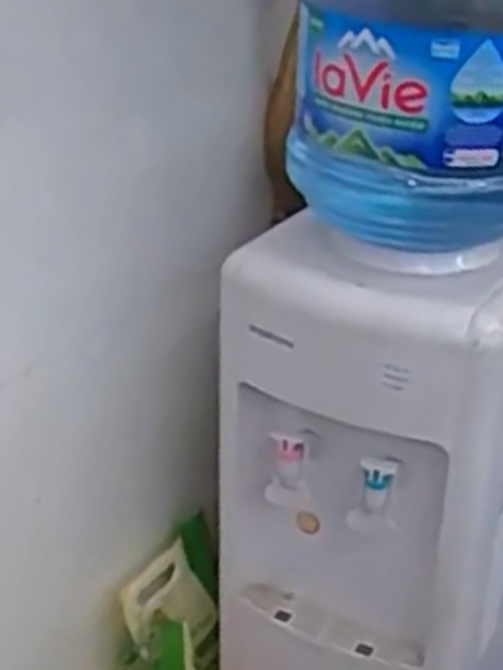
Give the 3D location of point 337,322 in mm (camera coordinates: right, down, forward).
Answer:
(79, -12, 936)

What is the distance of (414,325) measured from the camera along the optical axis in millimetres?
911

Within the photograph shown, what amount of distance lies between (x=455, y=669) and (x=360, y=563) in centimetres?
14.7

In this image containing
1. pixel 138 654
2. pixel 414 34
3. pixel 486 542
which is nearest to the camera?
pixel 414 34

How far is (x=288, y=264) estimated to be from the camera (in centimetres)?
101.3

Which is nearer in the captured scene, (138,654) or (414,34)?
(414,34)

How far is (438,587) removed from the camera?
1035 millimetres

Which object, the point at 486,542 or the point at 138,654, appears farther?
the point at 138,654

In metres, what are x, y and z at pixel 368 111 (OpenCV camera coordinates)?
(0.103, -0.198, 0.902)

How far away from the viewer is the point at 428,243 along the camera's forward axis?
99.9cm

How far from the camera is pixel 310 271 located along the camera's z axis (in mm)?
1001

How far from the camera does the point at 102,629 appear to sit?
4.076 feet

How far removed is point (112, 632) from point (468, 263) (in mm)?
645

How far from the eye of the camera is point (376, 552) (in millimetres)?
1064

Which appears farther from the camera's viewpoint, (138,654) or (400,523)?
(138,654)

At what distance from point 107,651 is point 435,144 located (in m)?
0.76

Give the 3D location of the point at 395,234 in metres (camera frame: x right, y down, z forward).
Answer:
(0.142, -0.099, 1.004)

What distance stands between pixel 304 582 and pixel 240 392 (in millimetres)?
241

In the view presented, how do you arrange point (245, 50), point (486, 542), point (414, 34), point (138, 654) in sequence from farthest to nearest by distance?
point (138, 654), point (245, 50), point (486, 542), point (414, 34)

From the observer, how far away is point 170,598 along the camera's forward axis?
1.34m

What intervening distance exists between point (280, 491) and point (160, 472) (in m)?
0.17

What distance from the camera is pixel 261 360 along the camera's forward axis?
1.02m

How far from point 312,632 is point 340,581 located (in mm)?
75
